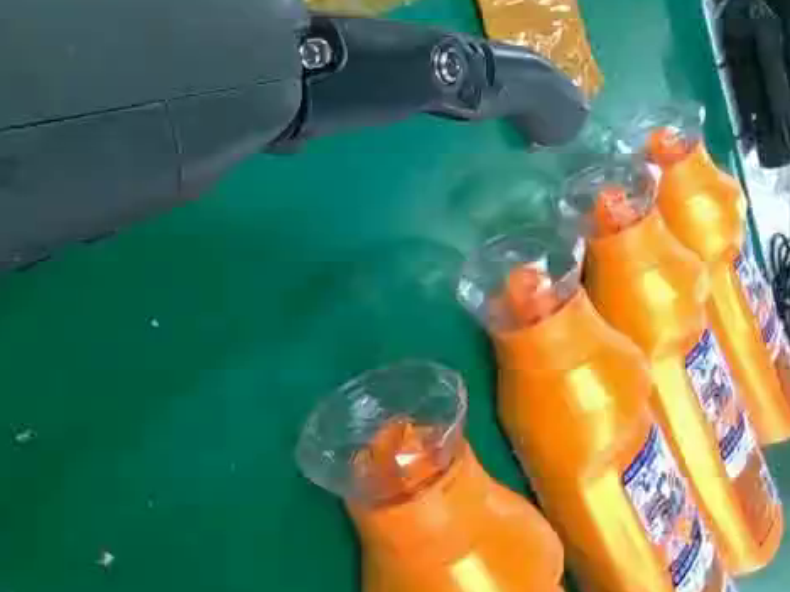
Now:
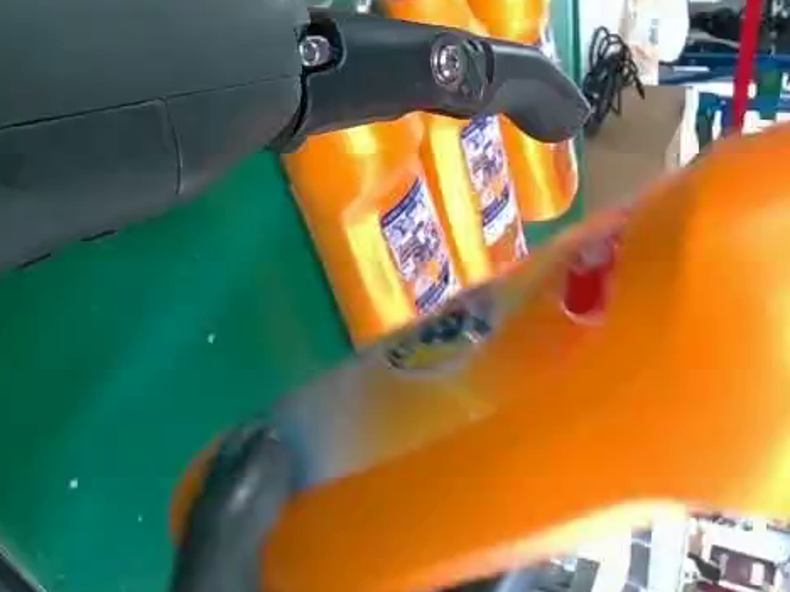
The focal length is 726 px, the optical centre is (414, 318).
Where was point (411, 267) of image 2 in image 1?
[659, 527]
